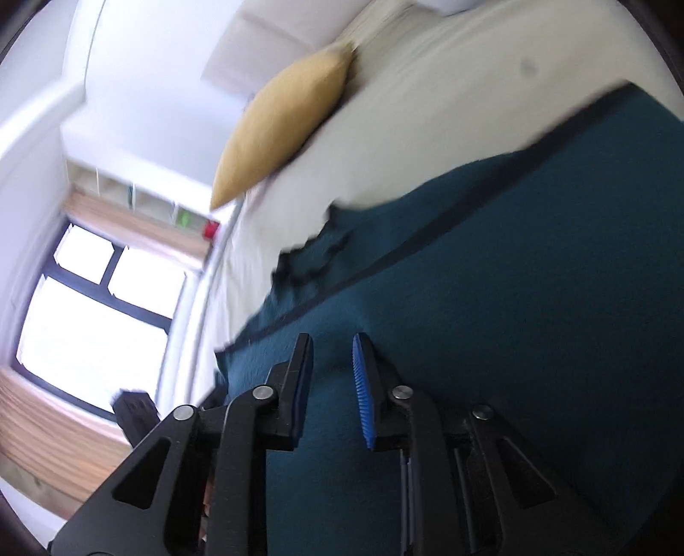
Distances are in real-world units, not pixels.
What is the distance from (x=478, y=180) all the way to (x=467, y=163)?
1.2 centimetres

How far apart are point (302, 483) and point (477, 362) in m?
0.119

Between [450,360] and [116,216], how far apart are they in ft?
9.016

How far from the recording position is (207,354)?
499 mm

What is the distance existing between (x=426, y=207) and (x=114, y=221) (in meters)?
2.710

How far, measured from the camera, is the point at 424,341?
9.8cm

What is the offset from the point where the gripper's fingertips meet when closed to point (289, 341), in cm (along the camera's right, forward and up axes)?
(-3.4, 5.2, -1.1)

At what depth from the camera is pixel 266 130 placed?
0.380 metres

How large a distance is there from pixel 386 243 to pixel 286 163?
1.325ft

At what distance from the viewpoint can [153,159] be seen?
1.484 m

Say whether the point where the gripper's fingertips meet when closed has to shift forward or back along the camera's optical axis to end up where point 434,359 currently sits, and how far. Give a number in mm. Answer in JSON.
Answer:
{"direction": "back", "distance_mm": 37}

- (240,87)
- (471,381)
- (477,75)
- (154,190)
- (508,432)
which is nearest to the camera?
(508,432)

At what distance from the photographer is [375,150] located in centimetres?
19.0

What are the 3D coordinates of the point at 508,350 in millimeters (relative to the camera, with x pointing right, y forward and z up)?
(58, 72, -25)

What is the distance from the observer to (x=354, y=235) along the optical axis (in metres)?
0.160

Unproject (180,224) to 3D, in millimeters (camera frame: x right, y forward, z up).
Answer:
(-1462, 2159, 467)

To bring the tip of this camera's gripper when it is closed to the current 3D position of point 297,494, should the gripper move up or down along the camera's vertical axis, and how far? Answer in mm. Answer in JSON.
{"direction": "down", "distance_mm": 92}

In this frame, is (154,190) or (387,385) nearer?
(387,385)

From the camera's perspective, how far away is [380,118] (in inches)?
8.07

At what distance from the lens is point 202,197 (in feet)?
5.906

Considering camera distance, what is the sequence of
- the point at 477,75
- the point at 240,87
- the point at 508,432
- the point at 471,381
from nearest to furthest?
the point at 508,432, the point at 471,381, the point at 477,75, the point at 240,87

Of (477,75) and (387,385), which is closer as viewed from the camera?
(387,385)

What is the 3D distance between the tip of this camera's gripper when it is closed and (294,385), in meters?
0.049

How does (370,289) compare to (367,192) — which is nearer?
(370,289)

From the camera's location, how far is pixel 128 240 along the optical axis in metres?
1.891

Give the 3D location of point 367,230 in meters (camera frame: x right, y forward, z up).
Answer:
(0.018, 0.150, 0.025)

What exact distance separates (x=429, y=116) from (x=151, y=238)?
255.2 cm
